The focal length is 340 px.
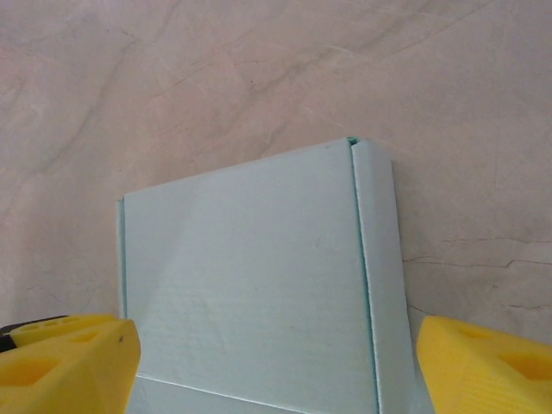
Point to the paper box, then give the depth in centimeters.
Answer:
(259, 285), 14.0 centimeters

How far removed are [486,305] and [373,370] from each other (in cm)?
5.7

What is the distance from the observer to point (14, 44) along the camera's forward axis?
1.344 ft

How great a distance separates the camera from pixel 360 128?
0.545 ft

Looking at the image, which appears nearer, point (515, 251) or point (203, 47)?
point (515, 251)

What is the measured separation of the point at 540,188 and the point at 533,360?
0.08 metres

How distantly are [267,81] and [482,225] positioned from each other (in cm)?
13.5

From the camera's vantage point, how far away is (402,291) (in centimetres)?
14.4

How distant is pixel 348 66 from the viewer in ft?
0.56

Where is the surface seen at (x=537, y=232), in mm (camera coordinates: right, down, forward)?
(100, 9, 126)

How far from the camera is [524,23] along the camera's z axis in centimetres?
13.2

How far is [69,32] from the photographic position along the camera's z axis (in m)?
0.34

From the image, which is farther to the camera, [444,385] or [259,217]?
[259,217]

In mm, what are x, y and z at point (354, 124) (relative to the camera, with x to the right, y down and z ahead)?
(41, -41, 168)

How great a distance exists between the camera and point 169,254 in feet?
0.57

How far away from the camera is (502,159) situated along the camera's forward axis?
13.3cm

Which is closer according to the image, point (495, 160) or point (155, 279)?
point (495, 160)

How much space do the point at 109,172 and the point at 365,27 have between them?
0.734 feet
